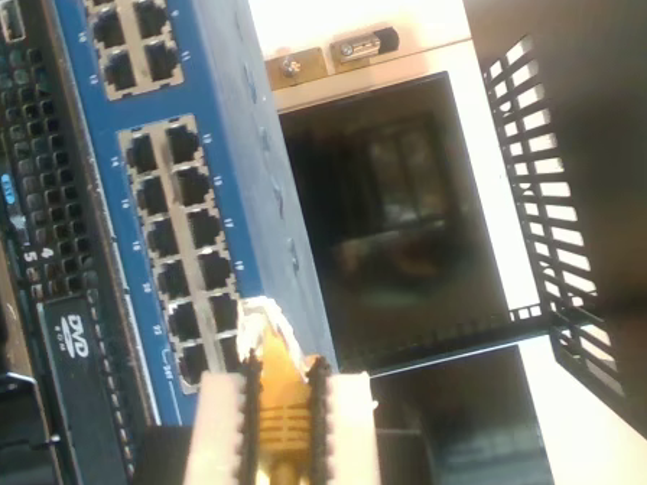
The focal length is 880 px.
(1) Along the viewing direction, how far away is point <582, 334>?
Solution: 56.9 cm
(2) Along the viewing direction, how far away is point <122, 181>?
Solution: 27.9 cm
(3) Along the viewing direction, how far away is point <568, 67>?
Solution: 44.9 cm
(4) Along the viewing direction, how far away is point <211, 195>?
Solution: 27.9 cm
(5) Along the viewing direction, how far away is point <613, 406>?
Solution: 53.4 cm
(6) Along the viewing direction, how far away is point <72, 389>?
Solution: 27.2 cm
